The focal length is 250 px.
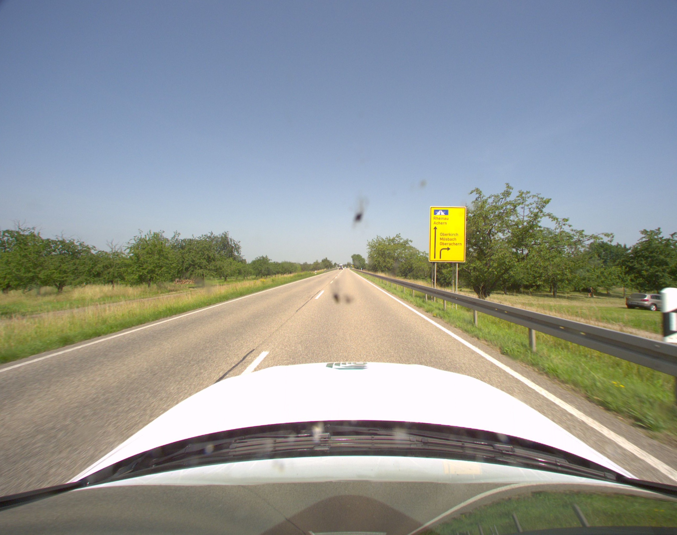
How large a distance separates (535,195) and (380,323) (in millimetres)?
11182

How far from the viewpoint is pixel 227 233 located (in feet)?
234

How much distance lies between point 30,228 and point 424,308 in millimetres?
52429

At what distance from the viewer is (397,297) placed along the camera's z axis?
41.4 ft

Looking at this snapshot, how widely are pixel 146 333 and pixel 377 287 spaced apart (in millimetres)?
14756

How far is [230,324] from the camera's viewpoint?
692 cm

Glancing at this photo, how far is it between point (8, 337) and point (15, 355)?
8.83 feet

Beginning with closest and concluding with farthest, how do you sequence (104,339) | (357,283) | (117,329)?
1. (104,339)
2. (117,329)
3. (357,283)

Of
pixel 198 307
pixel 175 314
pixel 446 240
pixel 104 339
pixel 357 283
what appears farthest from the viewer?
pixel 357 283

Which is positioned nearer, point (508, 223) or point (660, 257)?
point (508, 223)

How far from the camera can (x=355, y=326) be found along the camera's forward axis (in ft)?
21.6

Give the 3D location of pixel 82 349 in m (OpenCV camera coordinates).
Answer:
(-5.00, 1.58, 4.86)

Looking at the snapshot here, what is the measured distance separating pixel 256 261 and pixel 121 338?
60.7 metres

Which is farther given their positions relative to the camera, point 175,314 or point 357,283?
point 357,283

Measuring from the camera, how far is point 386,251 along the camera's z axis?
3918cm

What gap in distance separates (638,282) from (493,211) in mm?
34622

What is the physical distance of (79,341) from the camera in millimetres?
5387

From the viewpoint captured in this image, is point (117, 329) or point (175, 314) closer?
point (117, 329)

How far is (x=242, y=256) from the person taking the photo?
7362cm

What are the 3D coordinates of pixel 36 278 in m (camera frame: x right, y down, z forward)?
(-31.42, 1.30, 25.99)

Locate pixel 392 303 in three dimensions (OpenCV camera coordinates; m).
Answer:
(2.05, 1.56, 10.58)

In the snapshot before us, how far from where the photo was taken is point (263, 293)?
15.3 metres

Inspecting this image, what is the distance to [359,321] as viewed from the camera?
7.26 m
